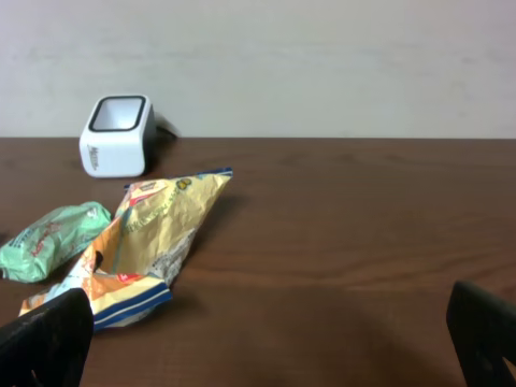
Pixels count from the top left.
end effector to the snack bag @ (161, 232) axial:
218 millimetres
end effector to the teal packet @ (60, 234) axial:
219 millimetres
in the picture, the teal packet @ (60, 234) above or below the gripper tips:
Above
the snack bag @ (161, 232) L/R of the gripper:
Left
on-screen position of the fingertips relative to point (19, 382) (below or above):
Above
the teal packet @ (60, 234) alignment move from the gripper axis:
202 millimetres to the left, 109 millimetres down
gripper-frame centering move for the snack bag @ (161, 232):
101 millimetres to the left, 105 millimetres down
